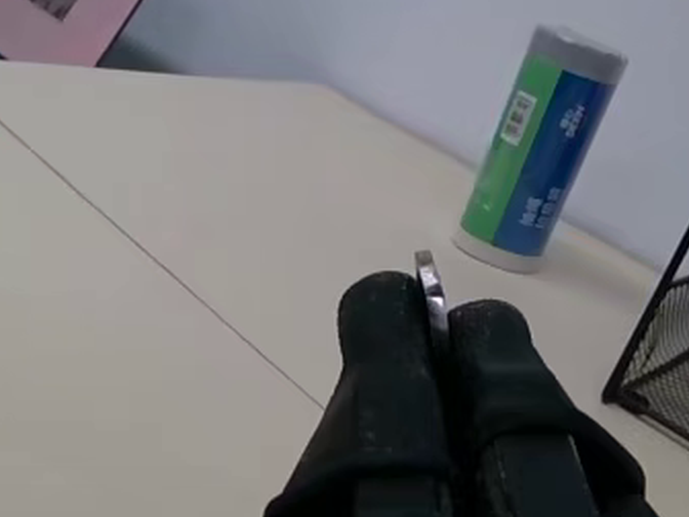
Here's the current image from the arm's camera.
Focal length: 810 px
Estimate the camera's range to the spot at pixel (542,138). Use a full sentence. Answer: The image puts the spot at pixel (542,138) at a depth of 50.0 cm.
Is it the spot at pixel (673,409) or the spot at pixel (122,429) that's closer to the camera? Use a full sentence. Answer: Looking at the spot at pixel (673,409) and the spot at pixel (122,429), what sits nearer the lens is the spot at pixel (122,429).
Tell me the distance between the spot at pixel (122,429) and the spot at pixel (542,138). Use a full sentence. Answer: The segment joining the spot at pixel (122,429) and the spot at pixel (542,138) has a length of 32.7 cm.
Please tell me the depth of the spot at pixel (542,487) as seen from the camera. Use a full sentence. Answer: By my estimate, the spot at pixel (542,487) is 6.3 cm from the camera.
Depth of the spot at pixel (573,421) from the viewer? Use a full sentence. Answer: The spot at pixel (573,421) appears at a camera distance of 7.0 cm.
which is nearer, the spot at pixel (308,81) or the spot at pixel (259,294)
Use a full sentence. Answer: Between the spot at pixel (259,294) and the spot at pixel (308,81), the nearer to the camera turns out to be the spot at pixel (259,294).
